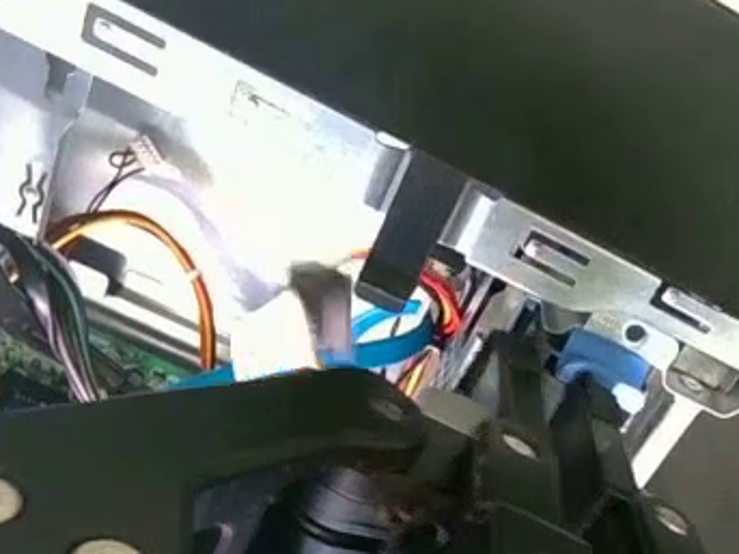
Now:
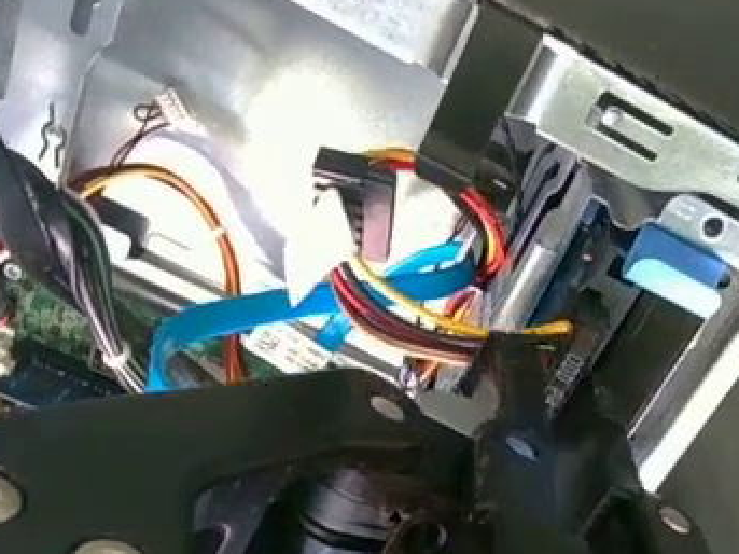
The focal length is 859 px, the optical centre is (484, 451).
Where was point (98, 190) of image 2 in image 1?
[74, 237]
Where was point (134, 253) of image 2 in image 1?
[111, 290]
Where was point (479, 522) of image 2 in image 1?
on the gripper
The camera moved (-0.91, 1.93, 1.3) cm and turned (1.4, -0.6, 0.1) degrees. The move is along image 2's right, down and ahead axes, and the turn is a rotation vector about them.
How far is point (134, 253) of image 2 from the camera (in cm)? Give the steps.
In image 1: (111, 290)
Lens distortion: small
Corrected for the turn = (111, 290) rotated by (-1.4, 0.6, -0.1) degrees = (123, 313)
Parallax in y = 313 − 253 = 60 px
Pixels from centre = 313 − 451 = -138 px
Depth = (focal length × move down − pixels from centre × move ahead) / parallax = (859 × 1.93 − (-138) × 1.3) / 60 = (1657.87 − (-179.4)) / 60 = 1837.27 / 60 = 30.6 cm
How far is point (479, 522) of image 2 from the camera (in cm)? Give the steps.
In image 1: it moves with the camera, so can't triangulate
Estimated depth ≈ 9.9 cm
